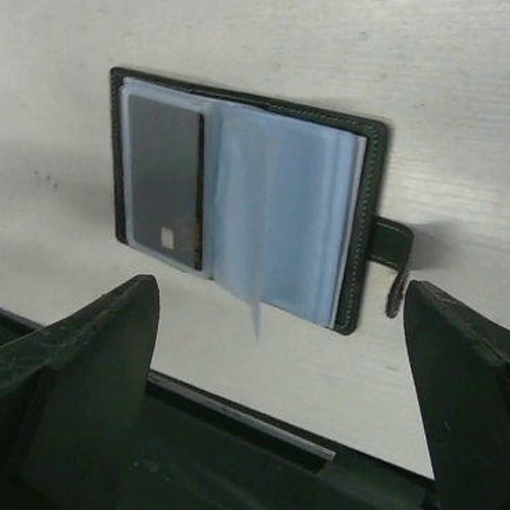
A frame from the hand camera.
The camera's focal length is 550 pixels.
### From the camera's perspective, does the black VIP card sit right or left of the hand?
left

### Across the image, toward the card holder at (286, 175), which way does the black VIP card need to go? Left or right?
right

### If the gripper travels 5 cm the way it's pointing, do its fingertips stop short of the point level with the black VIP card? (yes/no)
Yes.

